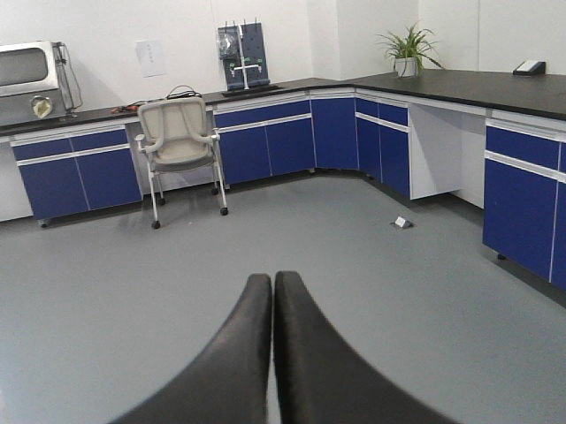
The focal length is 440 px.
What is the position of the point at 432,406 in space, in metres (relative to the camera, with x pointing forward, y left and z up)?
(1.308, -0.475, -0.637)

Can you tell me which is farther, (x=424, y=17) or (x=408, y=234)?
(x=424, y=17)

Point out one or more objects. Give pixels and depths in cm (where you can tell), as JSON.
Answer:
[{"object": "mesh office chair", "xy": [181, 136]}, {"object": "potted plant", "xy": [408, 53], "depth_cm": 308.5}]

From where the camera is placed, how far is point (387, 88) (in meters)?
2.644

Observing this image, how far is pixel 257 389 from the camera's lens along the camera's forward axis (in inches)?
2.62

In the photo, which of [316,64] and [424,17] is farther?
[316,64]

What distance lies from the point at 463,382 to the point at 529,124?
3.078ft

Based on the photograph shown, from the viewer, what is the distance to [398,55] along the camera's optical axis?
3.146 metres

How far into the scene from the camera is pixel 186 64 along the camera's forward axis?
3.715m

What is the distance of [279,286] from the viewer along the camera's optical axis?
0.351 ft

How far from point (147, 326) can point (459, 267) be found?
1.393m

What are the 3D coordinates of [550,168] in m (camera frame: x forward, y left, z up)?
(1.551, -0.977, 0.086)

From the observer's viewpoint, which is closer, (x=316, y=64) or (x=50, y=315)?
(x=50, y=315)

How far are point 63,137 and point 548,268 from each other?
2924 millimetres

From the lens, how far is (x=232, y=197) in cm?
331.9

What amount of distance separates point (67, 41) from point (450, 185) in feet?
9.943

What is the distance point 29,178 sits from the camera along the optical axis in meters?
3.074

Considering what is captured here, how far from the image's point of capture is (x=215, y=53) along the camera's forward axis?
374.0cm
